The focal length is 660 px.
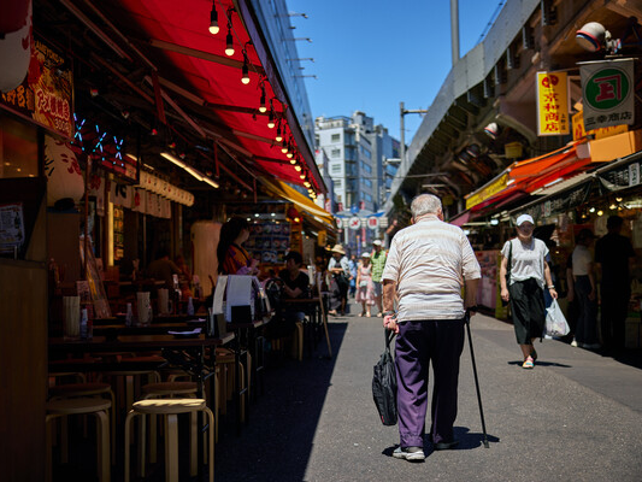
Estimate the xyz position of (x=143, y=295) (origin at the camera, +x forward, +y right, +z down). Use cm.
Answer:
(593, -160, 50)

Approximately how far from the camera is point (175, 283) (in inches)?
375

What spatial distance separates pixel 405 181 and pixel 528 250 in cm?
3512

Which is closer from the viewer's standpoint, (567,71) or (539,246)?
(539,246)

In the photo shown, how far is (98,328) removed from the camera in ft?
18.0

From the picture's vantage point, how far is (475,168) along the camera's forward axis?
27335 mm

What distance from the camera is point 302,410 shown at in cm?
647

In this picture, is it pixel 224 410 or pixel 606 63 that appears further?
pixel 606 63

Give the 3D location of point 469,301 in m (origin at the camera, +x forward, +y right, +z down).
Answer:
(5.12, 1.15, 0.47)

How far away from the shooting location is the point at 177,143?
11.3 m

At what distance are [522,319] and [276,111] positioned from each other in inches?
166

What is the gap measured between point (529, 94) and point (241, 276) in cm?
1488

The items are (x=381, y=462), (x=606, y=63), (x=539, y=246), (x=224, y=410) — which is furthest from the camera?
(x=606, y=63)

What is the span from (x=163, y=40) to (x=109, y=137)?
345 cm

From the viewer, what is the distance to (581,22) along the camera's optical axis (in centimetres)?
1315

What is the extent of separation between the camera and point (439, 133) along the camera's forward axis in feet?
96.2

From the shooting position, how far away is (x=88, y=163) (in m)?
9.42

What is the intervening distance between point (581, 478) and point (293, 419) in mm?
2650

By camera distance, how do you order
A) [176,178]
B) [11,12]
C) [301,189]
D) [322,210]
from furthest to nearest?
[301,189], [322,210], [176,178], [11,12]

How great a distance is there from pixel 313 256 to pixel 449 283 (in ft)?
72.0

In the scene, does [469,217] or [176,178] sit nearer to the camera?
[176,178]

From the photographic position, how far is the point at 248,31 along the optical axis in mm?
5416

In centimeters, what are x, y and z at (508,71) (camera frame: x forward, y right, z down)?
(1932, 549, -495)
